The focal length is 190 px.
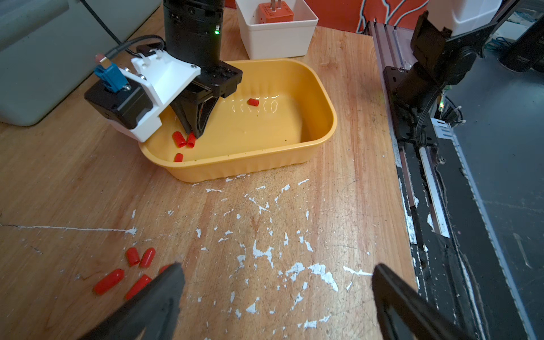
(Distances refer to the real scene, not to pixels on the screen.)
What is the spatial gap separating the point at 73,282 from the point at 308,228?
25.9 cm

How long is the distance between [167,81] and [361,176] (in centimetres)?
27.6

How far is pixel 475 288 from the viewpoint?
230mm

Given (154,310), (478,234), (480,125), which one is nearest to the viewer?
(154,310)

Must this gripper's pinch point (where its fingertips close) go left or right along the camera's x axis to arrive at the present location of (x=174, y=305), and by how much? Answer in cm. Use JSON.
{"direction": "left", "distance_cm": 4.7}

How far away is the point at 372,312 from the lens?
208mm

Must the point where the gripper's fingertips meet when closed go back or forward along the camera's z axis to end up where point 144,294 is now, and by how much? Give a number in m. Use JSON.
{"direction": "back", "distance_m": 0.022}

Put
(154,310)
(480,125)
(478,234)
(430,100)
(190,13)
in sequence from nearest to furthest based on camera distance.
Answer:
(154,310) → (190,13) → (478,234) → (430,100) → (480,125)

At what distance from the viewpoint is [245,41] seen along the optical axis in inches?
15.48

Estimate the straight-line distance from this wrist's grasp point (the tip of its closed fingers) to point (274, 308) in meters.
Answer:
0.141

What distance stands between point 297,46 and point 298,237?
0.367 meters

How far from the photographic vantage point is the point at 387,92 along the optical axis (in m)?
0.402

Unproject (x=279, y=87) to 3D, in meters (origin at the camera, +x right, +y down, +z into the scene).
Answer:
(0.009, -0.128, 0.342)

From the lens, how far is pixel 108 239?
0.716ft

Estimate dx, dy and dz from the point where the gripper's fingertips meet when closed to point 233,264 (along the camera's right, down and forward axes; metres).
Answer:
(-0.047, 0.056, 0.123)

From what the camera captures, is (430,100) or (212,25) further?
(430,100)

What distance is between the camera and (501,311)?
0.221m

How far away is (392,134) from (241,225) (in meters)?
0.303

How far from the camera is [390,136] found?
1.117 ft

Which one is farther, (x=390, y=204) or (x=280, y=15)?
(x=280, y=15)

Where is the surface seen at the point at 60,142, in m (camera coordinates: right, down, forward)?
(-0.307, -0.030, 0.272)

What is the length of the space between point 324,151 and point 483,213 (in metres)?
0.246

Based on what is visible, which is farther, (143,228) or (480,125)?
(480,125)

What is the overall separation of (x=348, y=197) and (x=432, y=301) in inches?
5.49

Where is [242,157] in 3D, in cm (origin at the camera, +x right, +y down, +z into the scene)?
(-3.8, -0.8, 22.4)

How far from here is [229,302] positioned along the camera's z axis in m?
0.201

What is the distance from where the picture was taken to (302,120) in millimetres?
331
